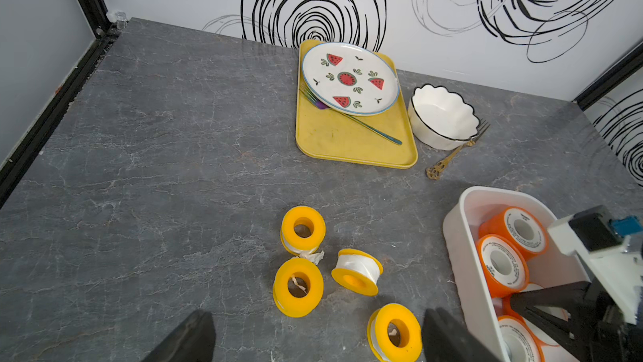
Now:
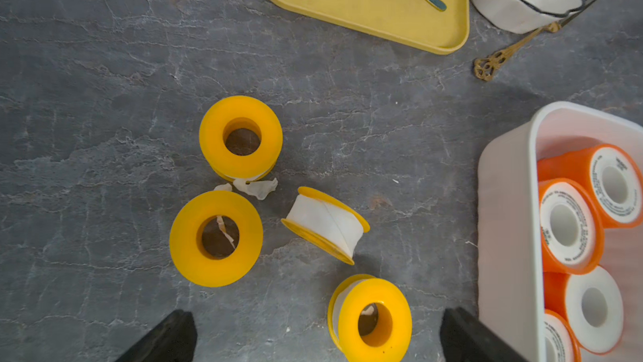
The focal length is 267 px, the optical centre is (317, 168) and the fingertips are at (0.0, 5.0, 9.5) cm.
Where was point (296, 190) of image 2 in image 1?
[335, 256]
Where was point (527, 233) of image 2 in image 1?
[474, 266]
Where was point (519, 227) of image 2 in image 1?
[470, 262]
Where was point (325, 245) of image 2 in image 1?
[359, 284]
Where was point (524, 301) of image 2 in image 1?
[485, 314]
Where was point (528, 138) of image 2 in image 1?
[459, 209]
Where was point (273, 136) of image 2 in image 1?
[320, 225]
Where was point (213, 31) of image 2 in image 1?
[276, 174]
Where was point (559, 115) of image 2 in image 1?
[474, 194]
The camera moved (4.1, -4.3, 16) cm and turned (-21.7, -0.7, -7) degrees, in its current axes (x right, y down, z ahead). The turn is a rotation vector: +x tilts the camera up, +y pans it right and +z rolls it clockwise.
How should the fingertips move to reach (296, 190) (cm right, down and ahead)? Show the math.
In image 1: (335, 256)
Lens distortion: small
Corrected for the turn = (335, 256) rotated by (21.7, 0.7, 7) degrees = (333, 154)
Parallax in x = 333 - 296 = 37 px
Pixels from centre = 333 - 317 = 16 px
Depth = (focal length · move right - pixels from centre · move ahead) / parallax = (267 · 4.1 - 16 · 16) / 37 = (1094.7 - 256) / 37 = 838.7 / 37 = 22.7 cm
Right of the camera ≈ -1.7 cm
Down from the camera ≈ 1.7 cm
From the fingertips = (right, down, depth) - fingertips = (-1.7, 1.7, 22.7) - (0.0, 5.0, 9.5) = (-1.7, -3.3, 13.2) cm
Would closing now pinch that exact spot? no
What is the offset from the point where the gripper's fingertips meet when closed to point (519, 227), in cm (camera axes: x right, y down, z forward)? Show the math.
In image 1: (470, 262)
Lens distortion: small
Corrected for the turn = (470, 262) rotated by (21.7, 0.7, 7) degrees = (458, 175)
Parallax in x = 458 - 519 = -61 px
Pixels from centre = 458 - 317 = 141 px
Depth = (focal length · move right - pixels from centre · move ahead) / parallax = (267 · 4.1 - 141 · 16) / (-61) = (1094.7 - 2256) / (-61) = -1161.3 / (-61) = 19.0 cm
Right of the camera ≈ 14.4 cm
Down from the camera ≈ 3.9 cm
From the fingertips = (right, down, depth) - fingertips = (14.4, 3.9, 19.0) - (0.0, 5.0, 9.5) = (14.4, -1.1, 9.5) cm
Would closing now pinch that exact spot? no
